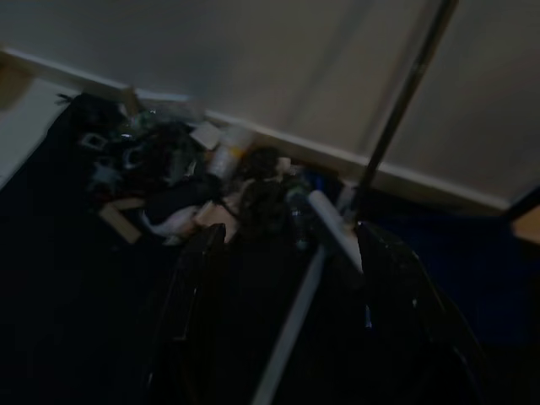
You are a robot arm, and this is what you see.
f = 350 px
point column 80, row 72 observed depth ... 84.4 centimetres
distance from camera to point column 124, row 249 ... 73.3 centimetres
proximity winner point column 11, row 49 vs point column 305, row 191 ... Point column 305, row 191
